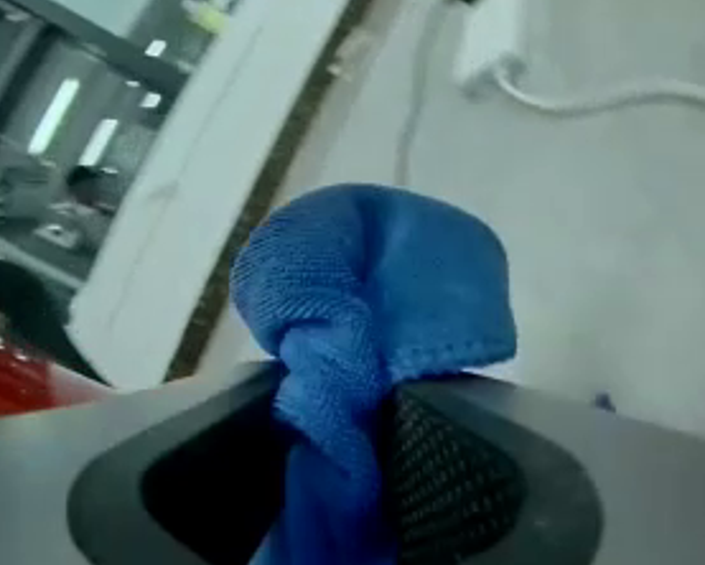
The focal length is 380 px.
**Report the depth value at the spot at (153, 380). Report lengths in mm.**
Approximately 1131mm.

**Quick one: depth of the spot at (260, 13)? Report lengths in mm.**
I'd say 993mm.

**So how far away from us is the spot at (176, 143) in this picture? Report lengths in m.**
It's 1.021m away.

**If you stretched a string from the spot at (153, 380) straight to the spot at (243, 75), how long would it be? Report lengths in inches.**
38.5in

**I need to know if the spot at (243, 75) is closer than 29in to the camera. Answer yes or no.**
No.

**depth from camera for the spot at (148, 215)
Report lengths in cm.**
104.2cm from the camera.

